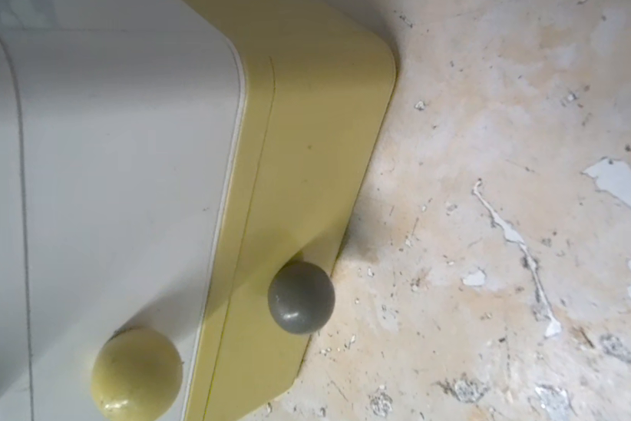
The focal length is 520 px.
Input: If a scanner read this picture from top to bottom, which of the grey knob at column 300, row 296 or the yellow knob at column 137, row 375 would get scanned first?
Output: the grey knob
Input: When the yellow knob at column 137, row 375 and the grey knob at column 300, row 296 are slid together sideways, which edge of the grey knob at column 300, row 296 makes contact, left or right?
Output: left
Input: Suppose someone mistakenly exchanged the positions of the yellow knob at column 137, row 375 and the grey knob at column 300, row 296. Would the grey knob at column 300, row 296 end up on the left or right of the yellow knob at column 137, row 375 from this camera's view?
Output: left
